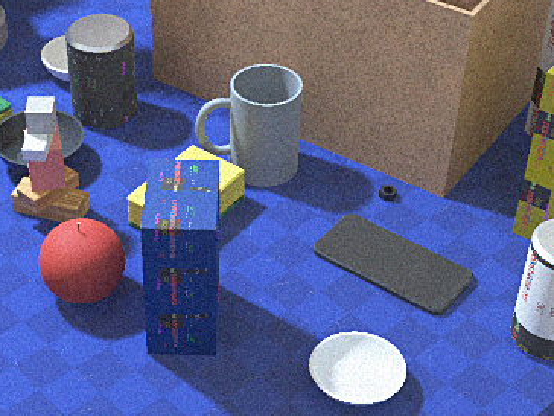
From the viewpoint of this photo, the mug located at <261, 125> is 1.28 meters away.
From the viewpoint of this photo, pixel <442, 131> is 1.28 meters away.
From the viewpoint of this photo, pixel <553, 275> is 1.09 meters away.
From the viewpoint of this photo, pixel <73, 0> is 1.61 meters away.
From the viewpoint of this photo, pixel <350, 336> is 1.15 meters away.
